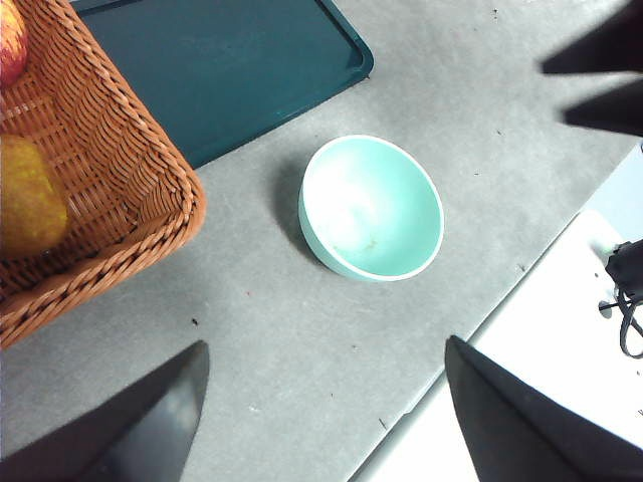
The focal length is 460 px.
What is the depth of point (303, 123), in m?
0.42
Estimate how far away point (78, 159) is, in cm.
31.8
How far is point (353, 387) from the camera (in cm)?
35.0
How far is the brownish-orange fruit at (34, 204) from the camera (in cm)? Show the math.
Physical size ≈ 6.4 cm
Edges: (34, 145), (34, 254)
Size in the image = 254 − 145 = 109 px
Depth = focal length × physical size / size in the image = 460 × 6.4 / 109 = 27.0 cm
